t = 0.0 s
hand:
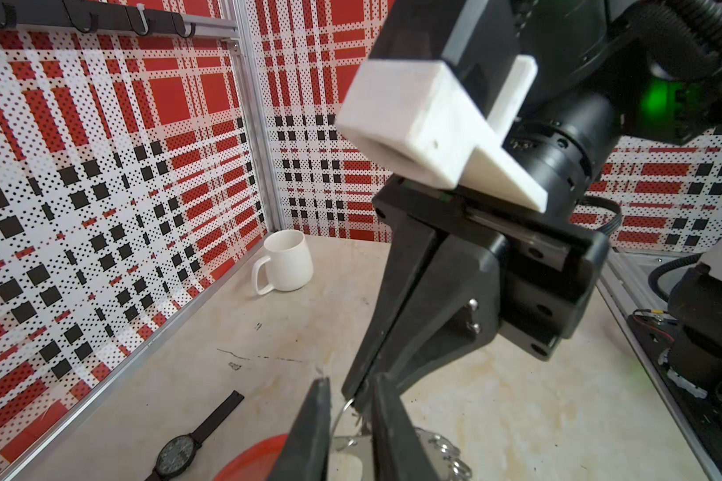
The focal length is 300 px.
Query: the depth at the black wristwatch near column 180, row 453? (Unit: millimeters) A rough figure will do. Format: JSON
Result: {"result_mm": 344}
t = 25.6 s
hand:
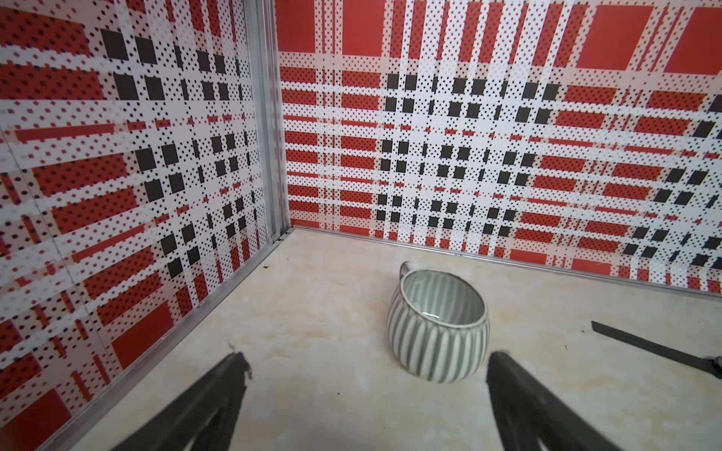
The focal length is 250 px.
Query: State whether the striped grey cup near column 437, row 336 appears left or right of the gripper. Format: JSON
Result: {"result": "right"}
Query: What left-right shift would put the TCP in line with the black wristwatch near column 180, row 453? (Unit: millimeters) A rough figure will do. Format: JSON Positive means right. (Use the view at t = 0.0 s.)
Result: {"right_mm": -195}
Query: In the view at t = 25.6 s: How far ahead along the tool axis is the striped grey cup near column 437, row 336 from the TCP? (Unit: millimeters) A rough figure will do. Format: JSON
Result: {"result_mm": 94}
